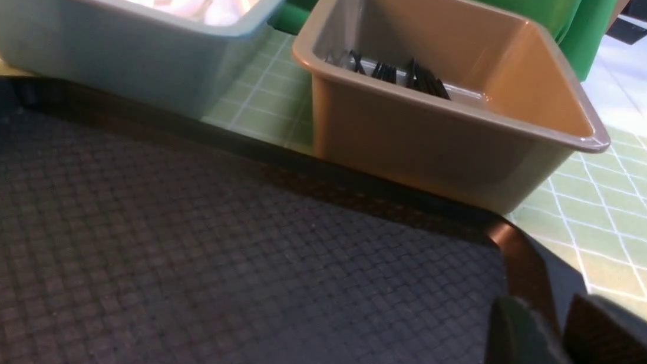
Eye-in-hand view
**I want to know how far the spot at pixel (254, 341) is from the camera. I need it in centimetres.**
That's 27.0 cm.

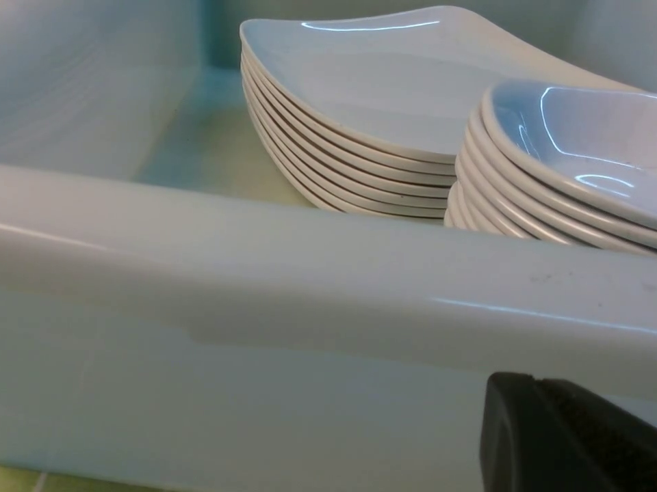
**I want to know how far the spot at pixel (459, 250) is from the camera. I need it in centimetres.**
That's 11.6 cm.

